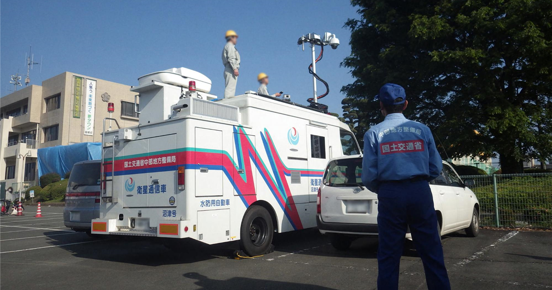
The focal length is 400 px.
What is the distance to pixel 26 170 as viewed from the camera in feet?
137

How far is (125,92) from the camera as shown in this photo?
1623 inches

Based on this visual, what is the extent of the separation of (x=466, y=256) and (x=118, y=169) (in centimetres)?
596

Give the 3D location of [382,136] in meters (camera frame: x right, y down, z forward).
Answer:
(0.87, -0.07, 3.31)

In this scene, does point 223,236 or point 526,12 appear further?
point 526,12

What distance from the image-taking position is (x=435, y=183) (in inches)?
275

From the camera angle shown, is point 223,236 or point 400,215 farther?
point 223,236

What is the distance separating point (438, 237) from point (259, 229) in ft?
14.4

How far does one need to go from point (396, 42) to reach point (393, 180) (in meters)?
15.1

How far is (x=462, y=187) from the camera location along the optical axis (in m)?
8.21

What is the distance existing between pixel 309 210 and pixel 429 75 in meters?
9.91

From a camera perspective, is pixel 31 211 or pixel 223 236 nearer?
pixel 223 236

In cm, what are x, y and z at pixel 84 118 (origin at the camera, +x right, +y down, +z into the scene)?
(-1843, -251, 3900)

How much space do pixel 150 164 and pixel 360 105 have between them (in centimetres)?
1364

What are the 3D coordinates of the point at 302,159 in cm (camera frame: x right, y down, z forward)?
(55, 29, 838)

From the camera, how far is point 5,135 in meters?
44.2

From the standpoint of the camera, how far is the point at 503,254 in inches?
259

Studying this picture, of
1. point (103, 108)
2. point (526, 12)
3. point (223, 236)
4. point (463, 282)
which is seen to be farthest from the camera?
point (103, 108)

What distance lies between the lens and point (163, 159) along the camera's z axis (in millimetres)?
6355

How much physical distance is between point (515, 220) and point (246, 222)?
7.44m

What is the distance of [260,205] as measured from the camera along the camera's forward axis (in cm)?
729

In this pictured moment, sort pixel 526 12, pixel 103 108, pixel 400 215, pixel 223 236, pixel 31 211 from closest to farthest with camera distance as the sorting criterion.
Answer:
pixel 400 215
pixel 223 236
pixel 526 12
pixel 31 211
pixel 103 108

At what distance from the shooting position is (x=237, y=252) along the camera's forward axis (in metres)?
6.77
